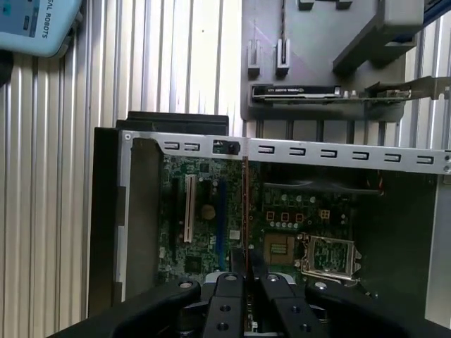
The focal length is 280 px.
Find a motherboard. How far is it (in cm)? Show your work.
Pixel: (299, 229)
Edge pixels: (160, 219), (351, 223)
Apparent span = √((351 − 160)² + (223 − 219)²) = 191 px
True span ≈ 24.6 cm
Distance from the camera = focal length × true span / apparent span = 280 × 24.6 / 191 = 36.1 cm
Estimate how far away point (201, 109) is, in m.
0.370
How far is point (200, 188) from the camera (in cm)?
36.2
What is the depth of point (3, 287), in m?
0.415
